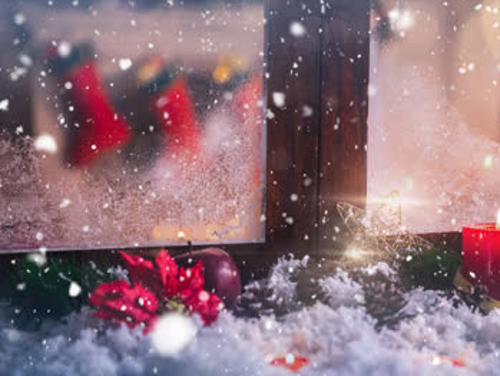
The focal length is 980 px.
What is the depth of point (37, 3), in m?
1.075
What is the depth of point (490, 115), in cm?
130.5
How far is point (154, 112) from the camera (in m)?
1.129
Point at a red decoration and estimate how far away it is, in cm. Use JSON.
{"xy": [155, 293], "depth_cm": 92.1}
